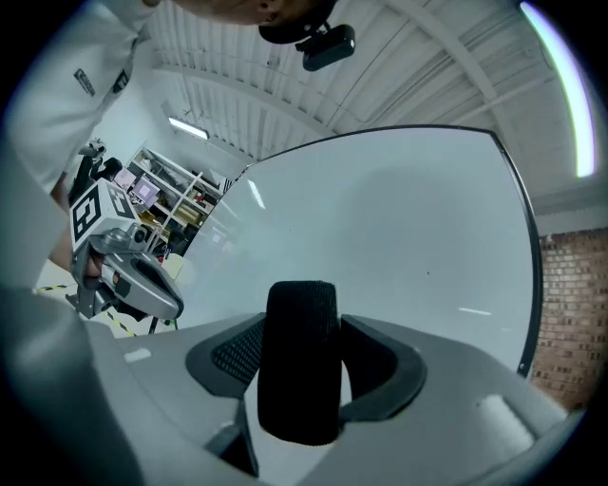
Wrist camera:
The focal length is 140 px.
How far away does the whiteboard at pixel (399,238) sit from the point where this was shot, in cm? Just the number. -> 18.5
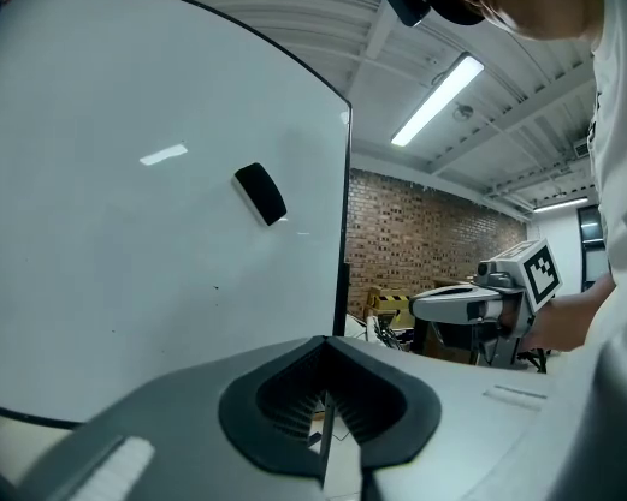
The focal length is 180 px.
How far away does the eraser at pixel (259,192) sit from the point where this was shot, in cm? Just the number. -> 31.3
